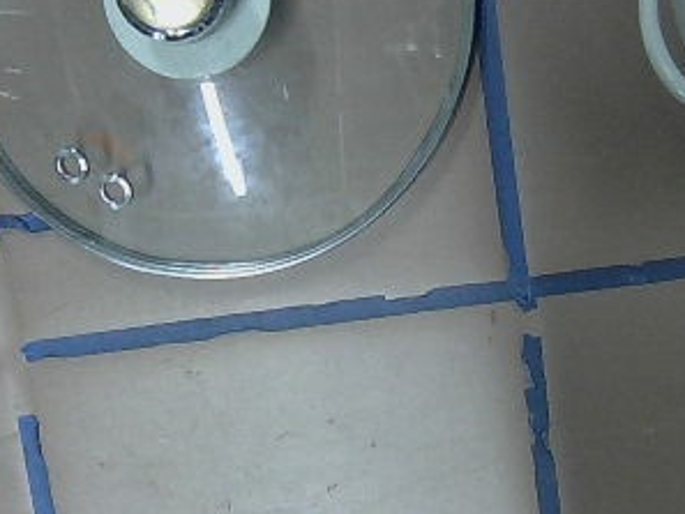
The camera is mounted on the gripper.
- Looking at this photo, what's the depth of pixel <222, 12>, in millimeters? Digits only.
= 434
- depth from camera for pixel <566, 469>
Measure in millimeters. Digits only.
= 487
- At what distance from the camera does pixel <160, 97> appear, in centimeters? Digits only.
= 49.6
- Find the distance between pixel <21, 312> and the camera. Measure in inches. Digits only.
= 20.2
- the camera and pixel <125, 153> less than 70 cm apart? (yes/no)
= yes
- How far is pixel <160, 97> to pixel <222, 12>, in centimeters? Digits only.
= 7.5
